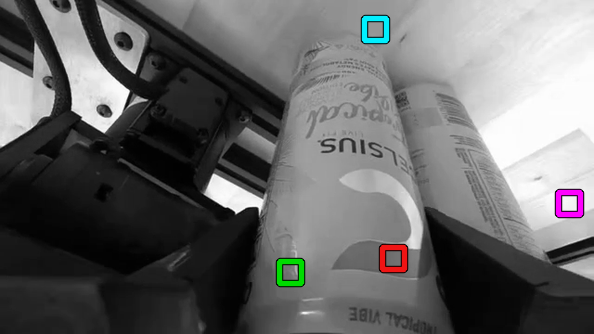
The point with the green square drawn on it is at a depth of 7 cm.
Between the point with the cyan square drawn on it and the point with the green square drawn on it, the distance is 15 cm.
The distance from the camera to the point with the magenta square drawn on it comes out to 25 cm.
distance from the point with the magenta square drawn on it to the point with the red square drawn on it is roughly 27 cm
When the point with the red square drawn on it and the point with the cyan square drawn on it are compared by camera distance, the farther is the point with the cyan square drawn on it.
